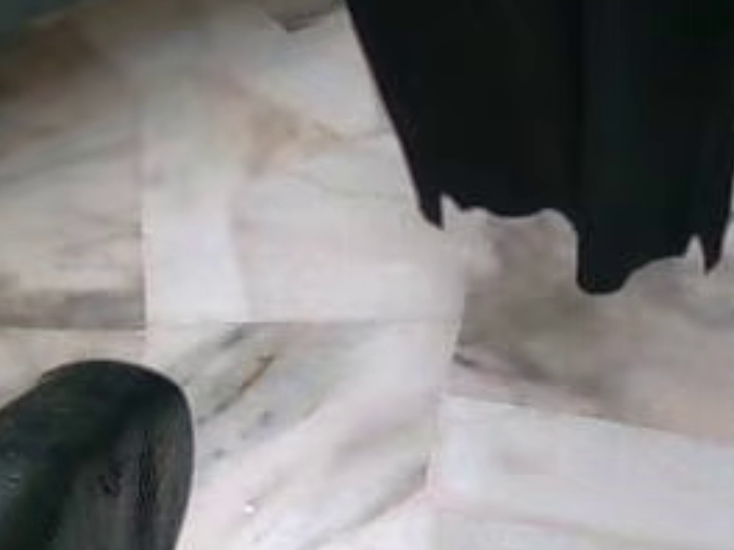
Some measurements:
How much distance separates the camera from pixel x=254, y=423 in centimetres?
106.8
What's the camera depth reading for pixel x=593, y=387 in centimetres?
101.4
What's the distance from my viewpoint to pixel x=284, y=490 in centimetres?
100.7
pixel x=393, y=293 or pixel x=201, y=184 nearer to camera
pixel x=393, y=293
What is the true 3D distance from pixel x=201, y=184 to pixel x=593, y=387 in centimetres?
54.9
